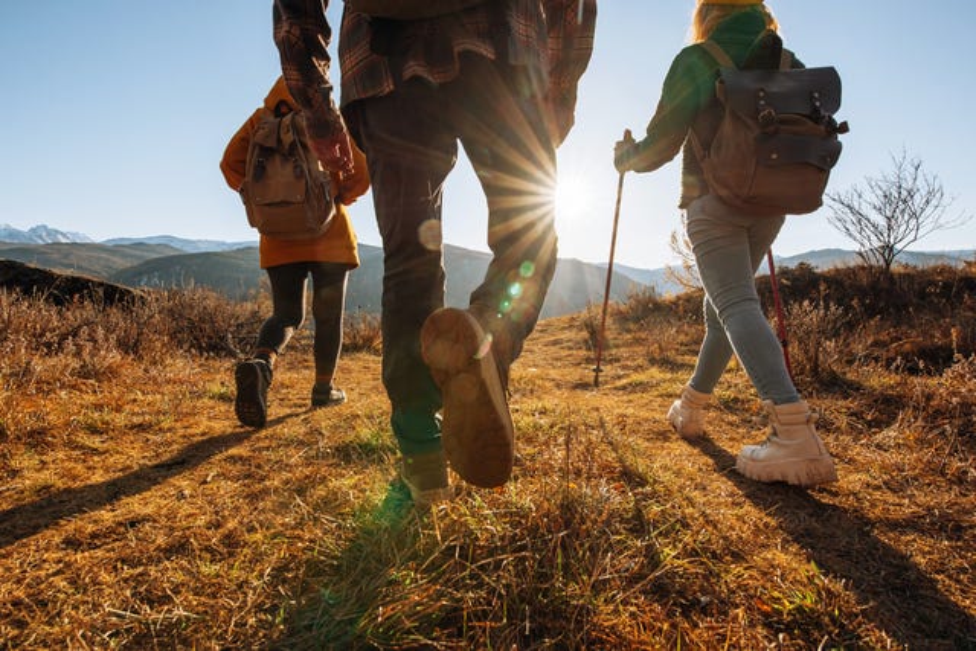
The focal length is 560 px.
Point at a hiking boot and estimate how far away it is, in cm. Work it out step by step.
Position in the image: (470, 398)
Edge pixels: (447, 308), (493, 487)
Apparent size = √((493 − 447)² + (487 − 308)²) = 185 px
True size ≈ 30.8 cm
Depth = focal length × true size / apparent size = 560 × 30.8 / 185 = 93.2 cm
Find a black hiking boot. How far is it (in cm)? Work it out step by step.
Position in the image: (252, 392)
Edge pixels: (252, 426), (253, 360)
Apparent size = √((253 − 252)² + (426 − 360)²) = 66 px
True size ≈ 21.3 cm
Depth = focal length × true size / apparent size = 560 × 21.3 / 66 = 180.7 cm
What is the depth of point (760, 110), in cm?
136.3
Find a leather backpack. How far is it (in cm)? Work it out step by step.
Position in the image: (772, 136)
Edge pixels: (764, 214), (783, 49)
Apparent size = √((783 − 764)² + (214 − 49)²) = 166 px
True size ≈ 41.4 cm
Depth = focal length × true size / apparent size = 560 × 41.4 / 166 = 139.7 cm
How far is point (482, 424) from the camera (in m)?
0.920
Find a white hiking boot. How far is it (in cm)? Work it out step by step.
Position in the image: (789, 450)
Edge pixels: (743, 448), (828, 455)
Apparent size = √((828 − 743)² + (455 − 448)²) = 85 px
True size ≈ 21.1 cm
Depth = focal length × true size / apparent size = 560 × 21.1 / 85 = 139.0 cm
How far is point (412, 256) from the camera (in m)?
1.181
